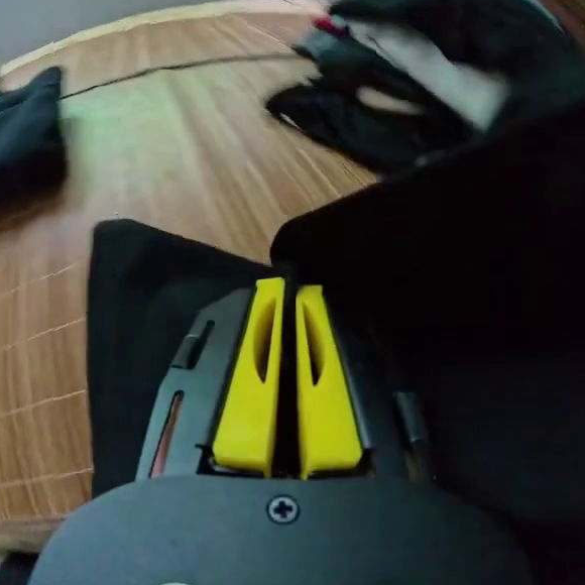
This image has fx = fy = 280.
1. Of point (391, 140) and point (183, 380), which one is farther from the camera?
Point (391, 140).
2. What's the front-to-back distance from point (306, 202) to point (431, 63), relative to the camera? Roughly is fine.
~6 centimeters.
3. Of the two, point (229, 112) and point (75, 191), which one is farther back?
Point (229, 112).
